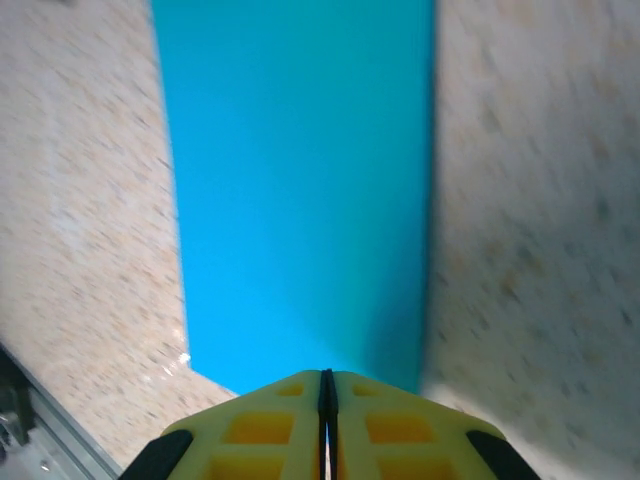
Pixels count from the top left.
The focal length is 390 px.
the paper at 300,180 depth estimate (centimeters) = 10.8
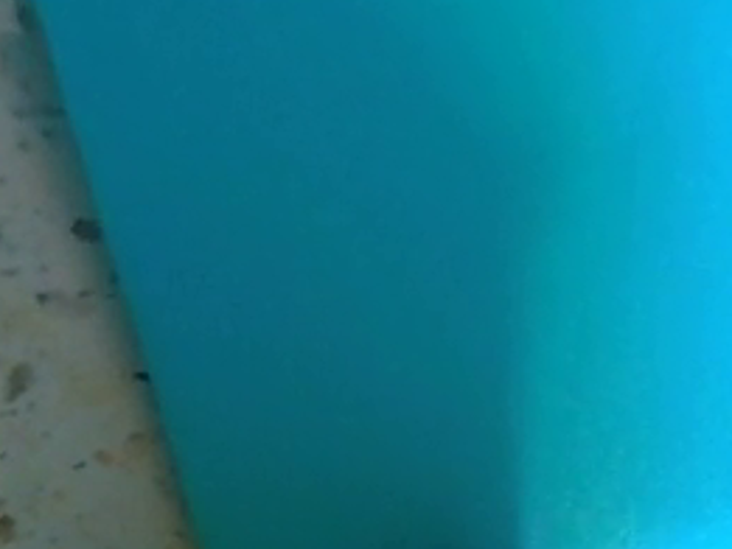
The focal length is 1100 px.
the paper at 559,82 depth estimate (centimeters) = 7.3
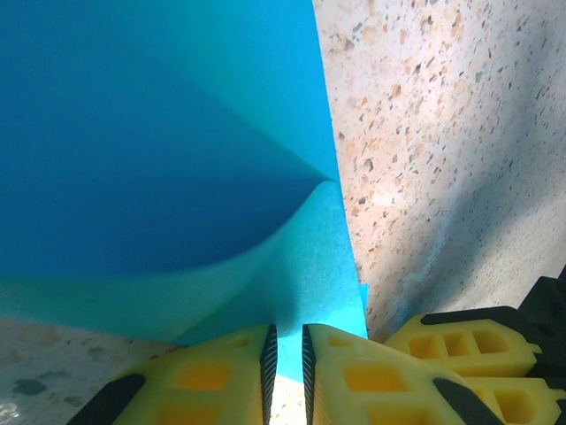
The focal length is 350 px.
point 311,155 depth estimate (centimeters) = 7.5
